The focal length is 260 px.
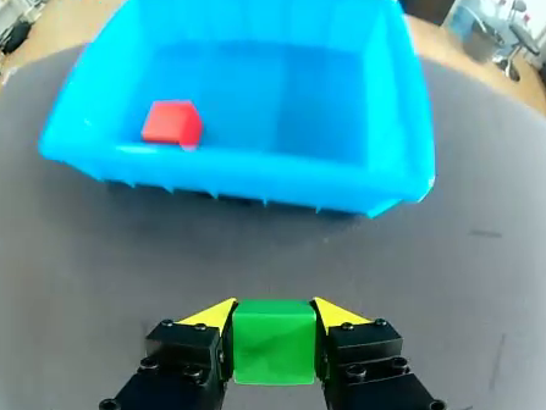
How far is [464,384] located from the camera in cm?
13.1

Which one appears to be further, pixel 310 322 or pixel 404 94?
pixel 404 94

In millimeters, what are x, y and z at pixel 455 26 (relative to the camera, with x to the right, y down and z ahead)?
(1218, -1239, 1106)

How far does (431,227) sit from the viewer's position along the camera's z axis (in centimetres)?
16.7

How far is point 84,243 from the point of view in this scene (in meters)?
0.172

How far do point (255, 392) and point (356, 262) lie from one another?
0.376 feet

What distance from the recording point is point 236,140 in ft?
0.610

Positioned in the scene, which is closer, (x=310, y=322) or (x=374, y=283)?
(x=310, y=322)

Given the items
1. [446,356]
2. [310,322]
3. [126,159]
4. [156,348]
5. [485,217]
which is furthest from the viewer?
[485,217]

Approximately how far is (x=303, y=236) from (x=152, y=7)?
23.8cm

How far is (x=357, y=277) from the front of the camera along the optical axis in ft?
0.529

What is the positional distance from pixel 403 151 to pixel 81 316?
0.260 m

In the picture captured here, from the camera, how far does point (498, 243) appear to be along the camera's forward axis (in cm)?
16.0

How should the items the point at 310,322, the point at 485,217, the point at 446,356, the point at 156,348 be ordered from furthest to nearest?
the point at 485,217 → the point at 446,356 → the point at 310,322 → the point at 156,348

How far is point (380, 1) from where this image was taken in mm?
141

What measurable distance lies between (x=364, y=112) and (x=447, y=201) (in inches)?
3.84

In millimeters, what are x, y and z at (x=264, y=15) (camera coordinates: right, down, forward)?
(-9, -162, 177)

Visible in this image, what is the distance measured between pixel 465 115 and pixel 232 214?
0.235 meters

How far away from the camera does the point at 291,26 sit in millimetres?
185

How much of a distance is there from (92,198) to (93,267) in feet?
0.189

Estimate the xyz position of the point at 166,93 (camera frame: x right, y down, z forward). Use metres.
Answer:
(-0.094, -0.098, 0.199)

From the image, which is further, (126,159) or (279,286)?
(279,286)

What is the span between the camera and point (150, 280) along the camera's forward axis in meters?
0.167
